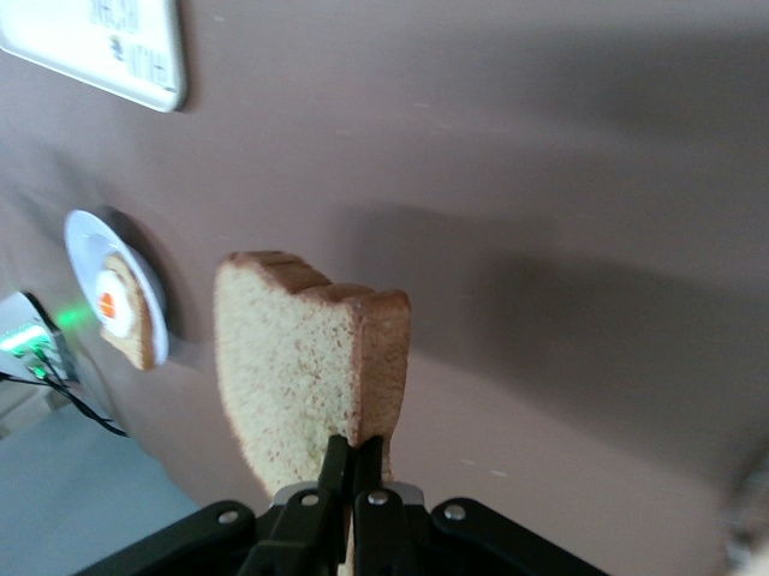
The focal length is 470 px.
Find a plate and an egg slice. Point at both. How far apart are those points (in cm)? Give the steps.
Plate: at (91, 240), depth ≈ 59.6 cm
Egg slice: at (115, 315), depth ≈ 59.2 cm
Difference across the image ≈ 10.2 cm
Depth difference = 59.6 − 59.2 = 0.4 cm
Distance = √(difference across the image² + depth difference²) = √(10.2² + 0.4²) = 10.2 cm
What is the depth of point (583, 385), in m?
0.281
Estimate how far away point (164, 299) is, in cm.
58.9
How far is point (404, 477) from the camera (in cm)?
42.9
